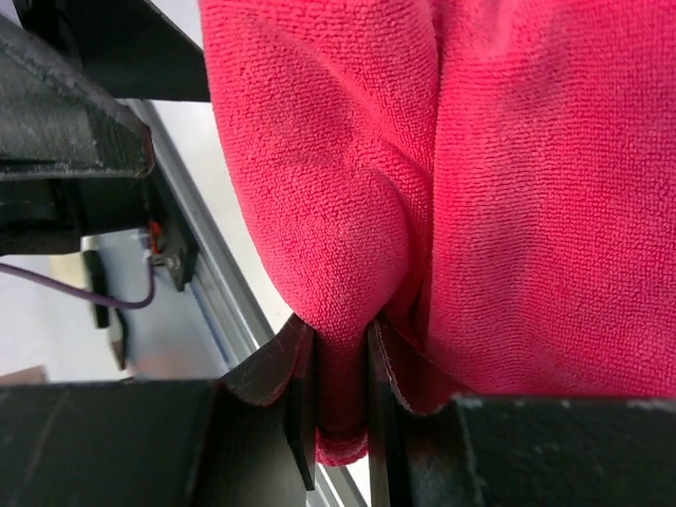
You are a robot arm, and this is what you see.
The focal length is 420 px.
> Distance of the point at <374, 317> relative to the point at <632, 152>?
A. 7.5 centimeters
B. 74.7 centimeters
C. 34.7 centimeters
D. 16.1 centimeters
A
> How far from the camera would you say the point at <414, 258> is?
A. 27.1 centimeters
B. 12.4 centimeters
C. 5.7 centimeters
B
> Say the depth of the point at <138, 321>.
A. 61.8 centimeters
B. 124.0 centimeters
A
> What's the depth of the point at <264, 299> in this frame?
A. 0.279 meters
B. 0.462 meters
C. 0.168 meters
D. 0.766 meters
A
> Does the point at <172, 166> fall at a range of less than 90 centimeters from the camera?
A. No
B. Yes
B
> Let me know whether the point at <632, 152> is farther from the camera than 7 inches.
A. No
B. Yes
A
